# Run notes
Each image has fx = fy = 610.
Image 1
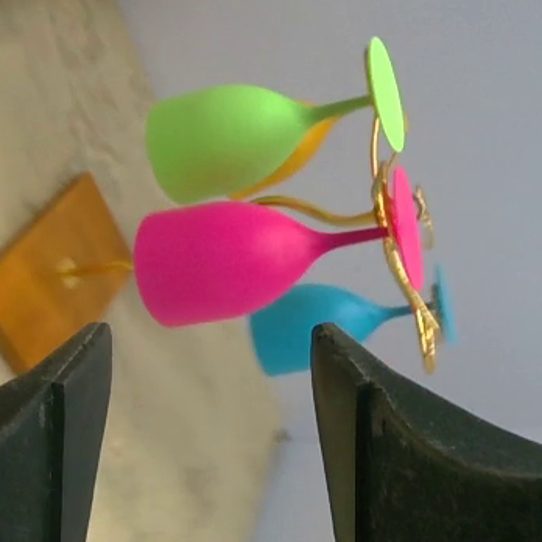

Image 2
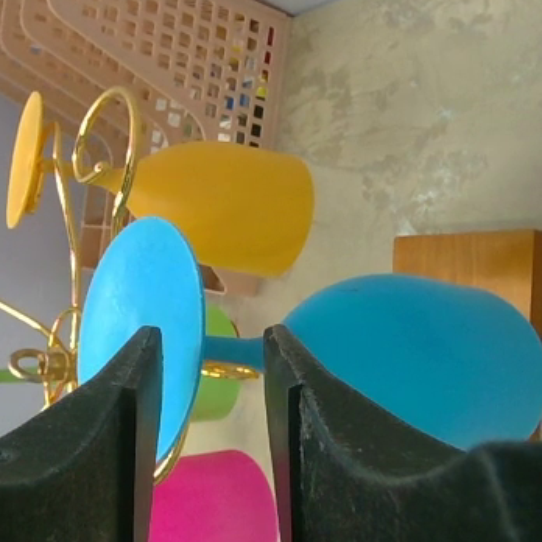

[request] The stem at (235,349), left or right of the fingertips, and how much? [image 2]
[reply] right by 0.8 cm
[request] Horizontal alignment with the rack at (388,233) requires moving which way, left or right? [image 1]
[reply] right
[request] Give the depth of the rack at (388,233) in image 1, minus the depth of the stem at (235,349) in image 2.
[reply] 14.9 cm
